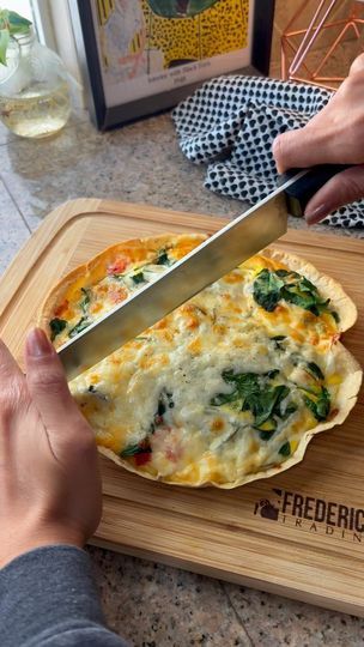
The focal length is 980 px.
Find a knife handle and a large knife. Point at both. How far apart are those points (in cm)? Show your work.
Knife handle: pixel (308, 185), depth ~ 79.0 cm
Large knife: pixel (195, 270), depth ~ 80.6 cm
Gap in the image plane ~ 11.3 cm
Depth gap = 80.6 - 79.0 = 1.6 cm
Total distance = sqrt(gap in the image plane**2 + depth gap**2) = sqrt(11.3**2 + 1.6**2) = 11.4 cm
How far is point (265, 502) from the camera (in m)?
0.779
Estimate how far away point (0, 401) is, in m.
0.720
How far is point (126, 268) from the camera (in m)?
0.934
